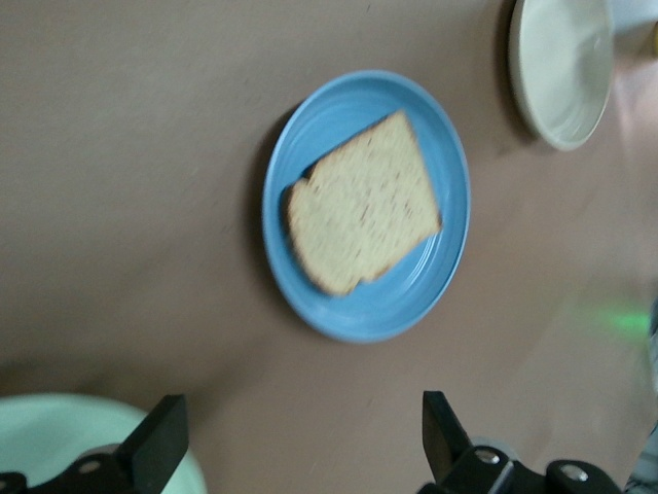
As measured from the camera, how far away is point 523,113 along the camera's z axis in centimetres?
42.4

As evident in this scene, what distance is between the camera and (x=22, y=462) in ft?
0.679

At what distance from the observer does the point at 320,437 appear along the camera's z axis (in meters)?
0.325

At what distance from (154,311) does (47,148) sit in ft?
0.348

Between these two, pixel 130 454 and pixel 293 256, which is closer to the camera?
pixel 130 454

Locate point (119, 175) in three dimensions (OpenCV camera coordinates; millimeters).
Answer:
(-122, -44, 227)

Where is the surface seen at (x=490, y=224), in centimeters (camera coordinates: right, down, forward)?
(17.0, -2.8, 42.6)

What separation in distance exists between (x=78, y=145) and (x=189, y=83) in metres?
0.073

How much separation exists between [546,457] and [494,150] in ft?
1.426

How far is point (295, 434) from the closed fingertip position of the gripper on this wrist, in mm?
170

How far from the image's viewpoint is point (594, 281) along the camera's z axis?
581 mm

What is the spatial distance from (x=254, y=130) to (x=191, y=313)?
12.8cm

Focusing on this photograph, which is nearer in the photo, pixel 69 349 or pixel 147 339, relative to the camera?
pixel 69 349

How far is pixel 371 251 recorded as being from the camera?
313 millimetres

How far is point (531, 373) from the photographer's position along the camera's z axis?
50.4cm

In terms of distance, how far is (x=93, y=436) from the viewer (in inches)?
8.75

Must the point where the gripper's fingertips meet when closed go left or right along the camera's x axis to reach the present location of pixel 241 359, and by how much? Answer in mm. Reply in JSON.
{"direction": "left", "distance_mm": 54}

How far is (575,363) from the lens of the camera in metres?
0.573

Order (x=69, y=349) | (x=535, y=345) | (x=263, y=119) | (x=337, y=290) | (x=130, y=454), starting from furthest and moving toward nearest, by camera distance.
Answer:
1. (x=535, y=345)
2. (x=337, y=290)
3. (x=263, y=119)
4. (x=69, y=349)
5. (x=130, y=454)

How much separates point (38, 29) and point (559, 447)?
0.723 m

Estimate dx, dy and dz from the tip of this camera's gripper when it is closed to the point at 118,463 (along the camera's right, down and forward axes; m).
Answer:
(-0.048, -0.005, -0.057)

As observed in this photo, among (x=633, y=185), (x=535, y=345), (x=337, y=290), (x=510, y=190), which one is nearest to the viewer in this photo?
(x=337, y=290)

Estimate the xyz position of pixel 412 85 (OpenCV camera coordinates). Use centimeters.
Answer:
(6.2, -12.8, 30.8)

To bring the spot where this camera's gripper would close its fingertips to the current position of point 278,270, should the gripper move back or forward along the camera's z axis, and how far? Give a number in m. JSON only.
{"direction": "forward", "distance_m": 0.100}

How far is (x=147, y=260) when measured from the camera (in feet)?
0.786

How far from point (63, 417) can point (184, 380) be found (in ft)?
0.221
